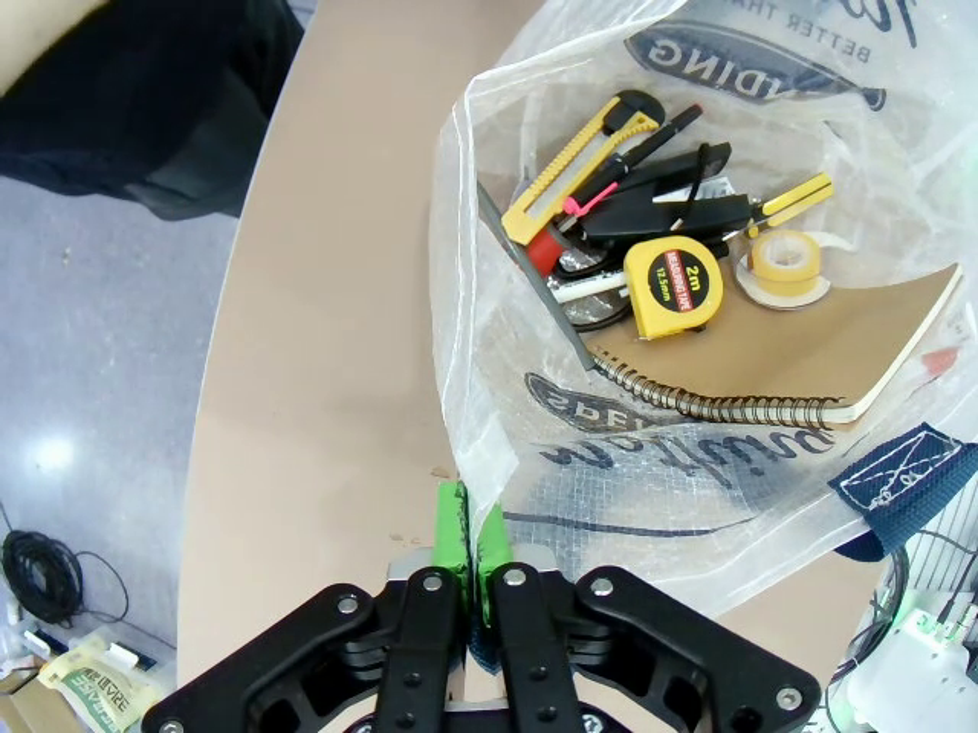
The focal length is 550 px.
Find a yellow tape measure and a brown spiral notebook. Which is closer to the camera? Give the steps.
Yellow tape measure: at (674, 278), depth ~ 31.6 cm
Brown spiral notebook: at (813, 365), depth ~ 23.3 cm
Comparison: 23.3 < 31.6
Answer: brown spiral notebook
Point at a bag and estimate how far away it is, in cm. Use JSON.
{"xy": [853, 90], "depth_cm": 20.4}
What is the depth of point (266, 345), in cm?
37.9
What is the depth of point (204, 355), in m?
1.28
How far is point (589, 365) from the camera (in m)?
0.33
